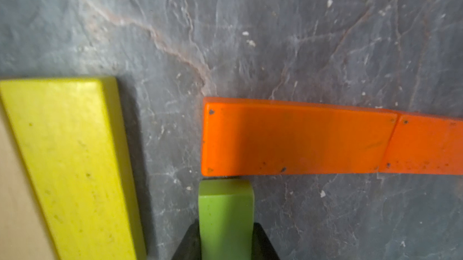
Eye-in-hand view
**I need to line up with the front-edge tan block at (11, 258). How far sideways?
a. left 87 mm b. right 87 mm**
a

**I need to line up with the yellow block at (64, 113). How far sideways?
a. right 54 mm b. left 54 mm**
b

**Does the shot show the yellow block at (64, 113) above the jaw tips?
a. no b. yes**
b

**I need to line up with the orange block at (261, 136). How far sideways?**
right 14 mm

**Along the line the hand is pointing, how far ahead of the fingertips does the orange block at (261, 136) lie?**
6 mm

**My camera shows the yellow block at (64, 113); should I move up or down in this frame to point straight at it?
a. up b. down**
a

